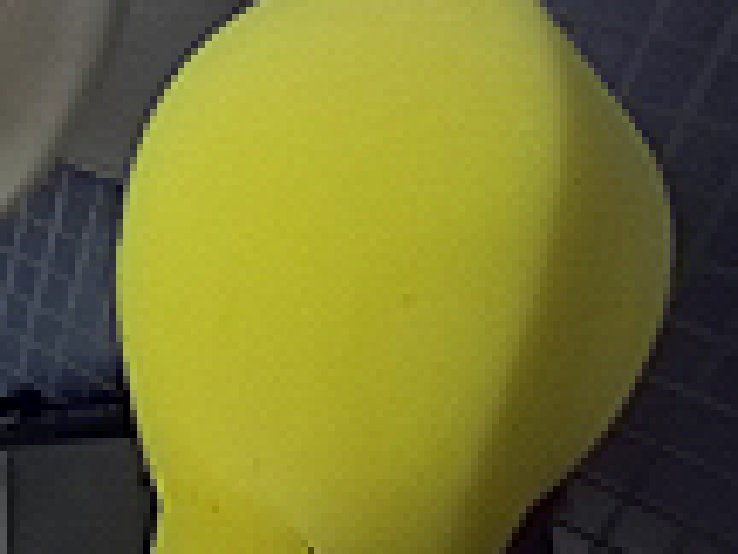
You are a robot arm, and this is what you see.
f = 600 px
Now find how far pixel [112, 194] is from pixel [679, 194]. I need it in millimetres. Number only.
541

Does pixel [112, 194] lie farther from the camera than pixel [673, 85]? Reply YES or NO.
YES

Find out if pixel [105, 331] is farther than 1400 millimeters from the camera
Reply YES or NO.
NO

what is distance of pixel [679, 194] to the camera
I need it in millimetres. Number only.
520

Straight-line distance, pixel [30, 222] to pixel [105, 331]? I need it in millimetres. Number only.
165

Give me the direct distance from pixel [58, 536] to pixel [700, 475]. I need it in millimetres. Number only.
549

